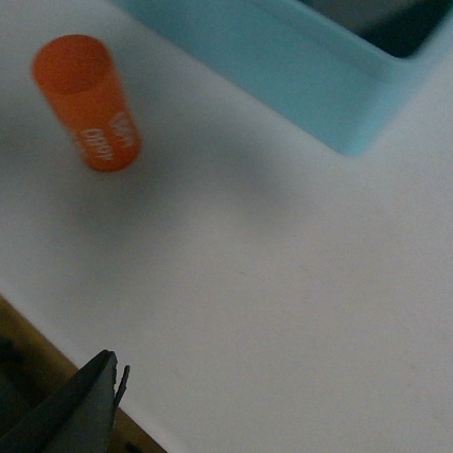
<question>distance gripper fingertips→the box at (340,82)?
A) 19 centimeters
B) 37 centimeters</question>
<answer>A) 19 centimeters</answer>
